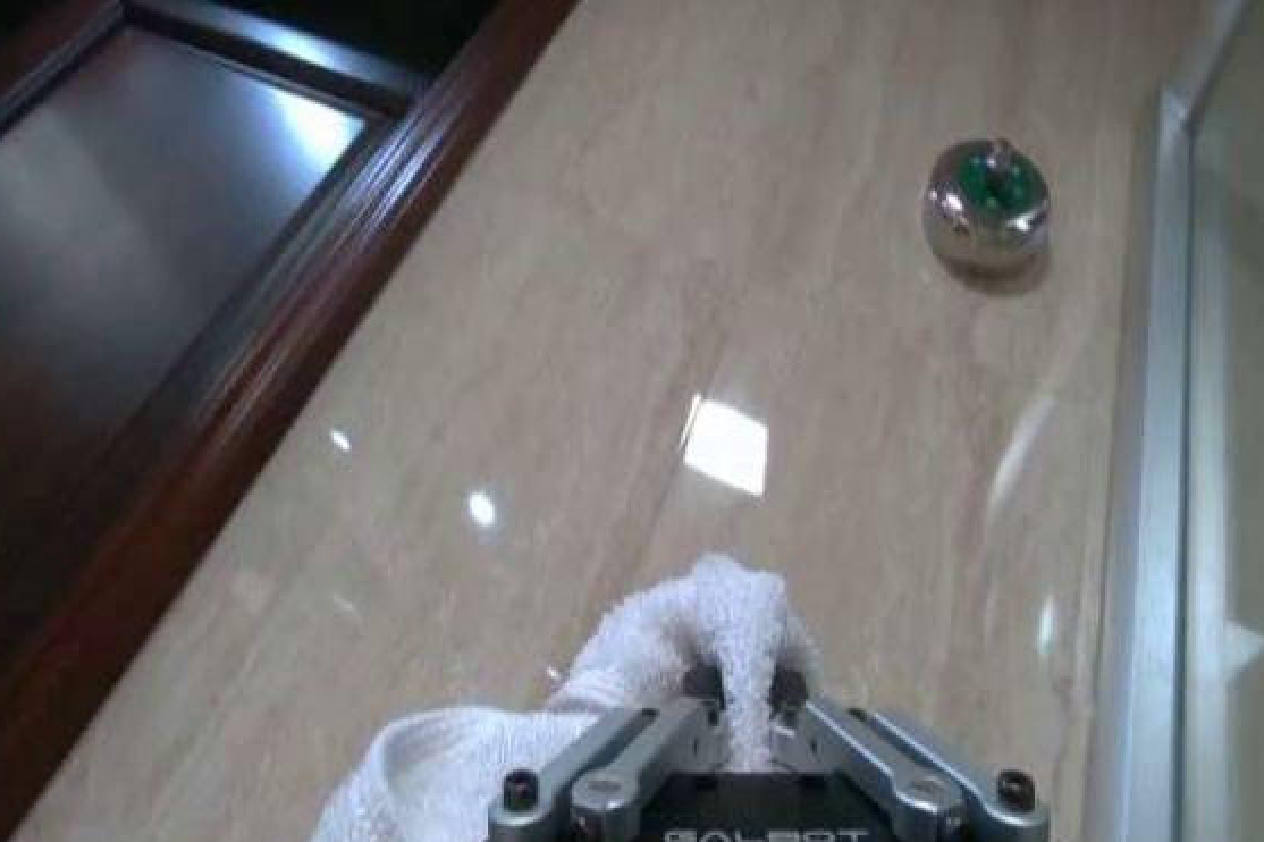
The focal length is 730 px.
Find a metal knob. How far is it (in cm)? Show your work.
Pixel: (988, 203)
Edge pixels: (924, 207), (1049, 207)
Size in the image = 1049 - 924 = 125 px
Physical size ≈ 8.9 cm
Distance from the camera = focal length · physical size / size in the image = 730 · 8.9 / 125 = 52.0 cm
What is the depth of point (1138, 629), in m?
0.378
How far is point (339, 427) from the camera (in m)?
0.480
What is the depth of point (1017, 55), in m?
0.659
